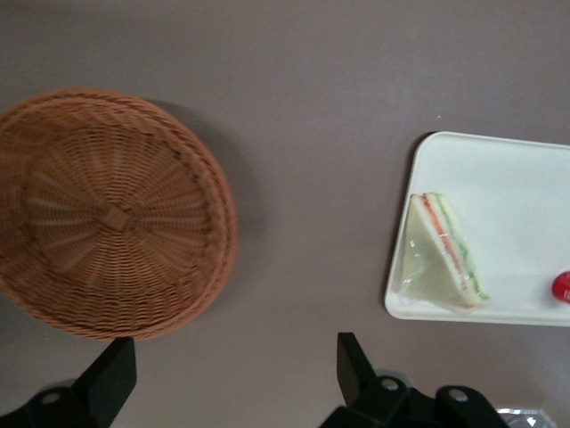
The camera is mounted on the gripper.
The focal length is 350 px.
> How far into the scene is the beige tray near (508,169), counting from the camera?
0.456 m, roughly.
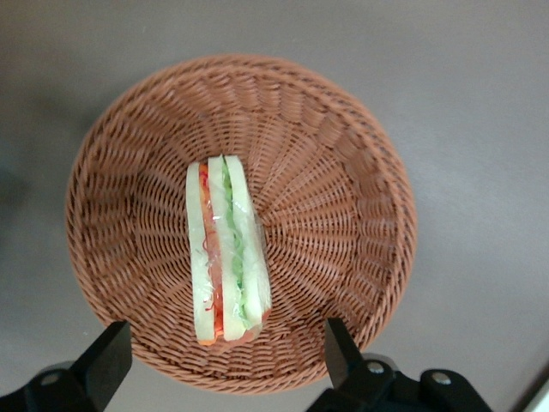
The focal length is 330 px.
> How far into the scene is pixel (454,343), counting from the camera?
0.351 m, roughly.
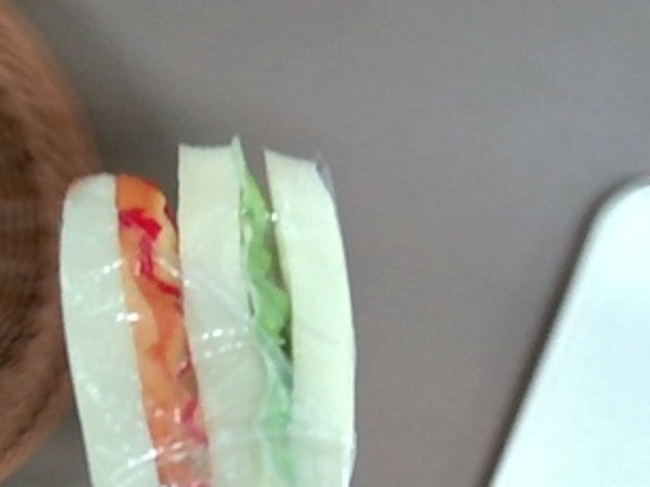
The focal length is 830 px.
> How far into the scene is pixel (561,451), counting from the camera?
0.428 m, roughly.
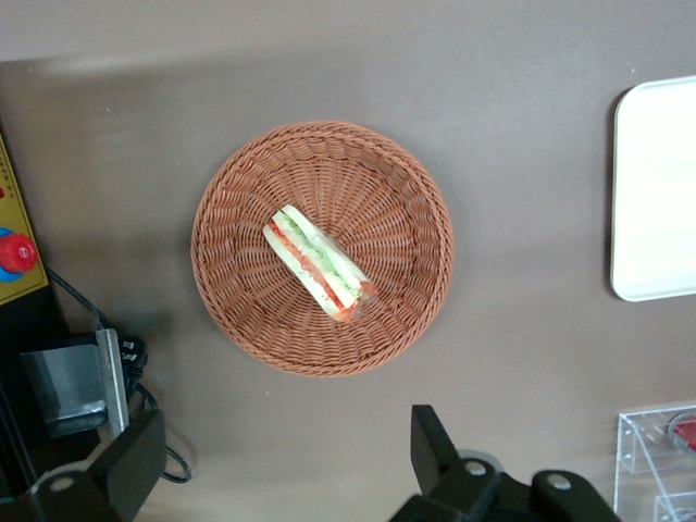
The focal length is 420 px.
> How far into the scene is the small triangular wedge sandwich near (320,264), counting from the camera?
0.434 m, roughly.
